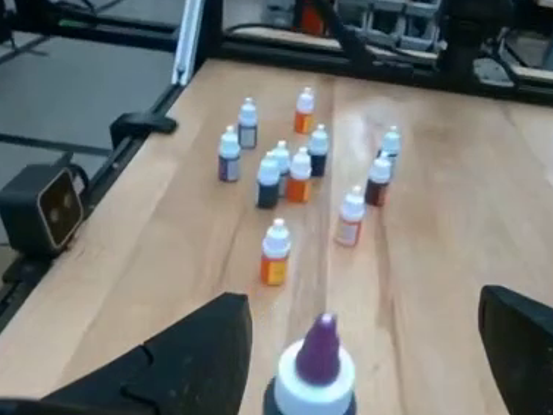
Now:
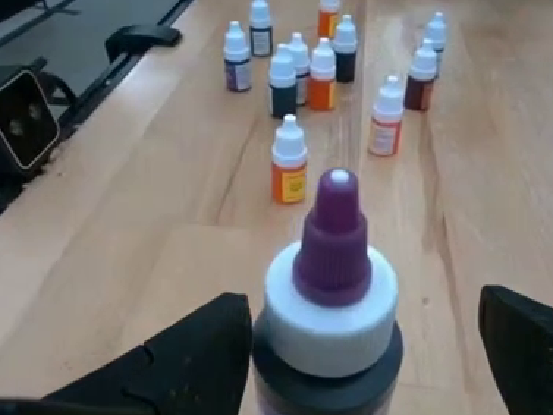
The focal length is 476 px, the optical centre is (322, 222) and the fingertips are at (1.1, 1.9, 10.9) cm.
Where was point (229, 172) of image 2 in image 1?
[224, 254]
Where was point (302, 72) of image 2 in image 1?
[284, 172]
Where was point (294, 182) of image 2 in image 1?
[277, 269]
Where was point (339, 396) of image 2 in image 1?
out of view
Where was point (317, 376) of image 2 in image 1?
out of view
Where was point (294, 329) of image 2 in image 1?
[292, 396]
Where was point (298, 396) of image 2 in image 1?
out of view
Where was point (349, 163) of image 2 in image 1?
[320, 251]
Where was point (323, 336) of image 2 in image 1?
[309, 402]
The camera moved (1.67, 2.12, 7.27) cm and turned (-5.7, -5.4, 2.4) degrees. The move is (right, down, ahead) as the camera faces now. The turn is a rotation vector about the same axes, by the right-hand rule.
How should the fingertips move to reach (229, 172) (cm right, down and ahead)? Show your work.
Same point in image 1: (224, 254)
Lens distortion: small
Corrected for the turn = (224, 254) rotated by (5.7, 5.4, -2.4) degrees = (271, 210)
Disparity in x = 271 − 229 = 42 px
Pixels from centre = 271 − 322 = -51 px
Depth = (focal length × move right − pixels from centre × move ahead) / disparity = (476 × 1.67 − (-51) × 7.27) / 42 = (794.92 − (-370.77)) / 42 = 1165.69 / 42 = 27.8 cm
Right of the camera = (x − centre x) × depth / focal length = (229 − 322) × 27.8 / 476 = -5.4 cm
Down from the camera = (y − centre y) × depth / focal length = (172 − 222) × 27.8 / 476 = -2.9 cm
Offset = (right, down, depth) − fingertips = (-5.4, -2.9, 27.8) − (1.1, 1.9, 10.9) = (-6.5, -4.8, 16.9) cm
If I closed now, would that point be between the fingertips? no
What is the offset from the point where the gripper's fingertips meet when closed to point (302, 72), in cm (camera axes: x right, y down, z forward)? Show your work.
Same point in image 1: (284, 172)
Lens distortion: small
Corrected for the turn = (284, 172) rotated by (5.7, 5.4, -2.4) degrees = (326, 124)
Disparity in y = 124 − 72 = 52 px
Pixels from centre = 124 − 222 = -98 px
Depth = (focal length × move down − pixels from centre × move ahead) / disparity = (476 × 2.12 − (-98) × 7.27) / 52 = (1009.12 − (-712.46)) / 52 = 1721.58 / 52 = 33.1 cm
Right of the camera = (x − centre x) × depth / focal length = (302 − 322) × 33.1 / 476 = -1.4 cm
Down from the camera = (y − centre y) × depth / focal length = (72 − 222) × 33.1 / 476 = -10.4 cm
Offset = (right, down, depth) − fingertips = (-1.4, -10.4, 33.1) − (1.1, 1.9, 10.9) = (-2.5, -12.3, 22.2) cm
If I closed now, would that point be between the fingertips? no
